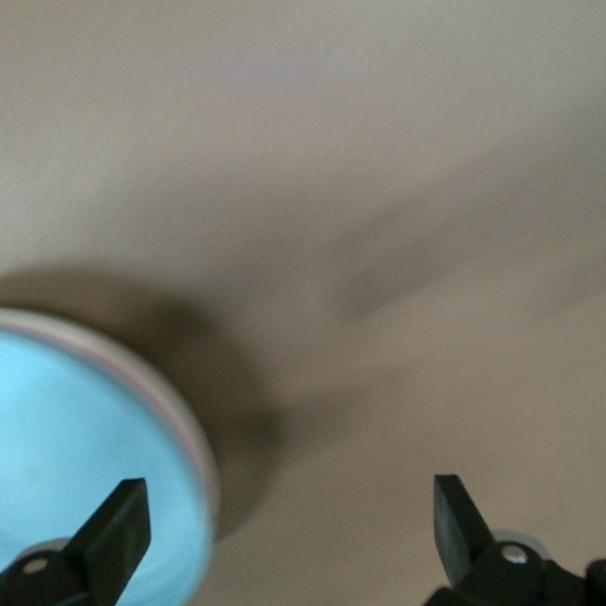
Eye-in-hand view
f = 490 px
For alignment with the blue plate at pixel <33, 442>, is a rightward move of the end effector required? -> No
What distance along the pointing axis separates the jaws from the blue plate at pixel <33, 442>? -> 0.081 m
